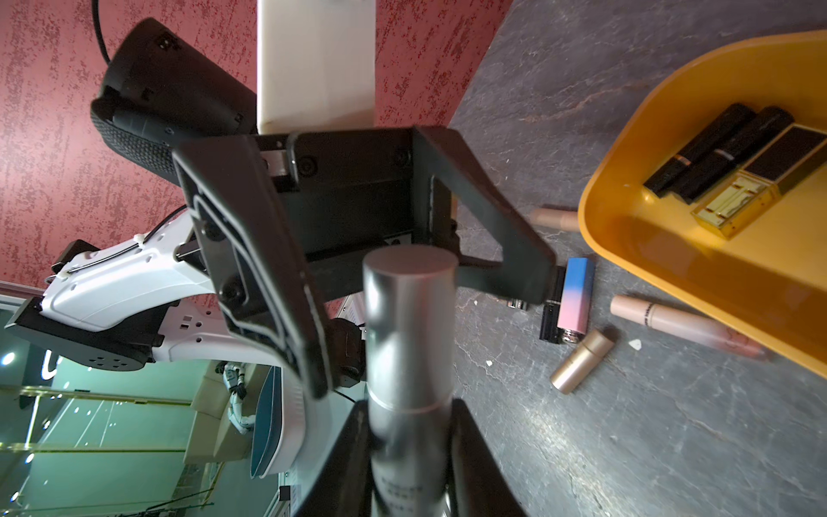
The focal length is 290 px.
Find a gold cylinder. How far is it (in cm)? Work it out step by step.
Position in the image: (595, 345)
Endpoints: (556, 388), (604, 336)
Span in pixels = sqrt((604 - 556)**2 + (388 - 336)**2) = 71 px
True span ~ 6.3 cm
Distance from the camera = focal length * true span / span in pixels = 290 * 6.3 / 71 = 25.7 cm
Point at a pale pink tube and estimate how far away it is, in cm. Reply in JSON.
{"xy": [693, 327], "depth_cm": 21.4}
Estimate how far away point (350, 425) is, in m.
0.081
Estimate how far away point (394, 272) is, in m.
0.062
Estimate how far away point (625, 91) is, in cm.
33.1
